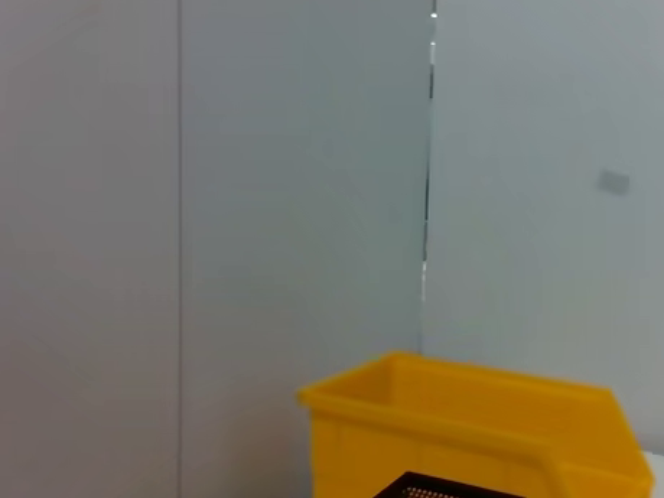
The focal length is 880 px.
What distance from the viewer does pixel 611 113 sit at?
833 mm

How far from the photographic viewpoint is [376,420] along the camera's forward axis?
0.575 metres

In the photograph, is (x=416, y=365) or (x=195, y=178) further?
(x=416, y=365)

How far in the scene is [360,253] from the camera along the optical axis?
804mm

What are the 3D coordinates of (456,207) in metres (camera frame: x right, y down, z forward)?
(0.130, -0.044, 0.910)

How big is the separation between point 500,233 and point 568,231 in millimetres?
68

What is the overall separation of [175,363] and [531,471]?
24.4cm

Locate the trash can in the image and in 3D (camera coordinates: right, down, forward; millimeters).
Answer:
[492, 455], at (98, 126, 533)

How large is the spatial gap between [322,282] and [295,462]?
6.03 inches

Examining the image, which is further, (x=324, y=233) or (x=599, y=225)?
(x=599, y=225)

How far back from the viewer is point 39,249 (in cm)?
49.6

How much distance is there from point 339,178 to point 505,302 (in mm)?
253

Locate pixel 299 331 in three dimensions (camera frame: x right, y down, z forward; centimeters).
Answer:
(-2.7, 6.8, 72.8)

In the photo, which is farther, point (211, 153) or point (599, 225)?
point (599, 225)

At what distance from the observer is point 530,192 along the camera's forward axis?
876 mm

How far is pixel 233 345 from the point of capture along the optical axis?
2.137 ft

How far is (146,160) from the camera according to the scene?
558 millimetres

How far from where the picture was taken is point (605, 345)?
86.8cm
